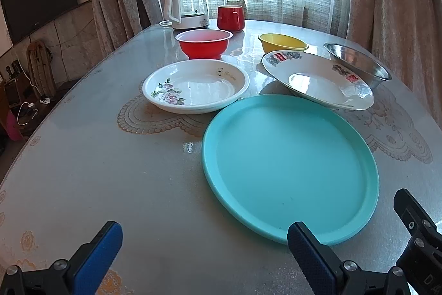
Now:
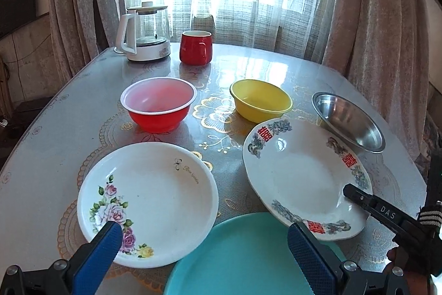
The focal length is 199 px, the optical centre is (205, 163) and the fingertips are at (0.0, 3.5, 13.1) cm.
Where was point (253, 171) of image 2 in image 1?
[272, 72]
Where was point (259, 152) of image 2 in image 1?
[275, 64]
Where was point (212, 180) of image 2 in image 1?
[245, 73]
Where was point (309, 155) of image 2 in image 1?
[318, 75]
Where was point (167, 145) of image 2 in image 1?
[212, 60]
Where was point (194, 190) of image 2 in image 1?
[232, 83]
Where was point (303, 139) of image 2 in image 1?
[312, 64]
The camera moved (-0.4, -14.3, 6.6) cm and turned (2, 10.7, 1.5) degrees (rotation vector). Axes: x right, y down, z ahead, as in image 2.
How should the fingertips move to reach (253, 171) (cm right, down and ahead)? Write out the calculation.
Match in image 1: (272, 72)
Lens distortion: too large to triangulate
Depth by eye ≈ 22.7 cm
Right of the camera = (x - centre x) * depth / focal length = (253 - 205) * 22.7 / 199 = 5.5 cm
Down from the camera = (y - centre y) * depth / focal length = (171 - 163) * 22.7 / 199 = 0.9 cm
Offset = (right, down, depth) - fingertips = (5.5, 0.9, 22.7) - (0.0, 3.5, 13.1) = (5.5, -2.6, 9.6) cm
Between the fingers? no
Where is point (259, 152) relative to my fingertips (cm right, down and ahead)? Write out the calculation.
Match in image 1: (275, 64)
Lens distortion: too large to triangulate
Depth by eye ≈ 25.1 cm
Right of the camera ≈ 7.0 cm
Down from the camera ≈ -1.5 cm
Offset = (right, down, depth) - fingertips = (7.0, -1.5, 25.1) - (0.0, 3.5, 13.1) = (7.0, -5.0, 12.0) cm
Between the fingers? no
